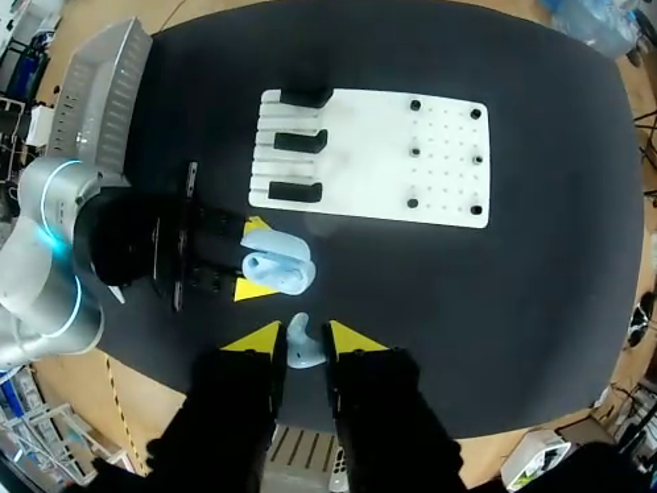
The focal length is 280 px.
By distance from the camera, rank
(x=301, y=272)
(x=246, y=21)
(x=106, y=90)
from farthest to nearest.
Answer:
(x=106, y=90) > (x=246, y=21) > (x=301, y=272)

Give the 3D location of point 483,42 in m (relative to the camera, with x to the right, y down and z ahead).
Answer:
(0.227, -0.282, 0.271)

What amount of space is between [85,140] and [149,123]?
24.4 cm

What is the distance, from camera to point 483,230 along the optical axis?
30.3 centimetres

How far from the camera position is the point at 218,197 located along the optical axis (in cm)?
35.2

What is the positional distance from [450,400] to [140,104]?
0.690m

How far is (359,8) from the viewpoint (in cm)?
29.6

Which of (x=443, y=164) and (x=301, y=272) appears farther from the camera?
(x=443, y=164)

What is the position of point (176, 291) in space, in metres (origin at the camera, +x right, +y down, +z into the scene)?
(-0.133, 0.043, 0.219)

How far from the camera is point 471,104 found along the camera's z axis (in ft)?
0.928

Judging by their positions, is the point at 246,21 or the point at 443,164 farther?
the point at 246,21

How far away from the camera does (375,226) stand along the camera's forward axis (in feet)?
1.062

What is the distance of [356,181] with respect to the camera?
12.49 inches

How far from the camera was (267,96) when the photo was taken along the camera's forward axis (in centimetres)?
32.2

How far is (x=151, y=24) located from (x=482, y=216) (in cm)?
220.2

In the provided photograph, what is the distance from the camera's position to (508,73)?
10.65 inches

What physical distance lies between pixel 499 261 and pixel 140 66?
26.05 inches

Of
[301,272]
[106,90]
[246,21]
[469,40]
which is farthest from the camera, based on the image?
[106,90]

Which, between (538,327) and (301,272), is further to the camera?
(538,327)

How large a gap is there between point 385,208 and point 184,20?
182.6 cm

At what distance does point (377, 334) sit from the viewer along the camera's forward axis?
13.21 inches

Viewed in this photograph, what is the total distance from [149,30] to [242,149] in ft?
6.187

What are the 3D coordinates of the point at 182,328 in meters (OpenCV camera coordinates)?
(-0.224, 0.133, 0.380)
